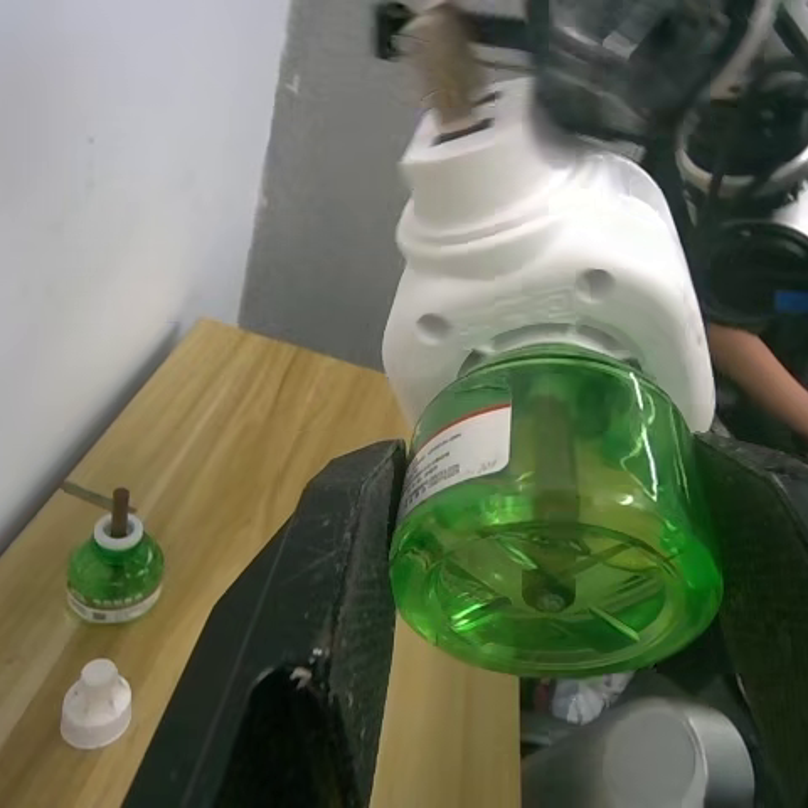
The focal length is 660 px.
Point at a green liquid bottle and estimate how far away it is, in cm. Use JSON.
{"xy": [547, 512], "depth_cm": 7.6}
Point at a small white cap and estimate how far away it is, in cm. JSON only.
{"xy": [95, 704], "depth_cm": 29.8}
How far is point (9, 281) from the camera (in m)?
0.299
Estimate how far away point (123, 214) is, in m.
0.391
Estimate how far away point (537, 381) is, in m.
0.095
